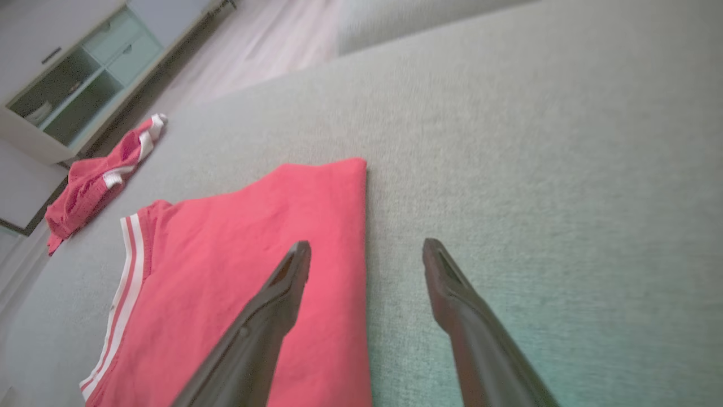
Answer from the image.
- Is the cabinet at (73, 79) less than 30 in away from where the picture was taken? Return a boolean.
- false
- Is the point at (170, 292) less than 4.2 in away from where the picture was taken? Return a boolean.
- false
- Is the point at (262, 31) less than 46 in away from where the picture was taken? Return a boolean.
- false
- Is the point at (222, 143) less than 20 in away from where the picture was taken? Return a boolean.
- true
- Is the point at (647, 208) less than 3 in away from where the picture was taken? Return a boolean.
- false
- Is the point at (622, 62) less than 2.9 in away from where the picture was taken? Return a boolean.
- false
